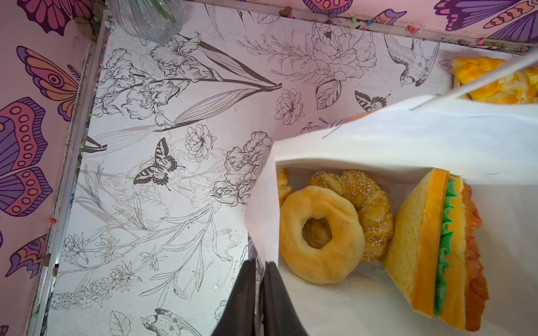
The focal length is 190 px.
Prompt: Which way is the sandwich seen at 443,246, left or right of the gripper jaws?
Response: Right for the sandwich seen at 443,246.

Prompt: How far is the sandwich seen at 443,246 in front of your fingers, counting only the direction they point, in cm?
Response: About 4.4 centimetres, forward only.

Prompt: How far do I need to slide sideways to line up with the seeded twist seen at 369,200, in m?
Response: 0.105 metres right.

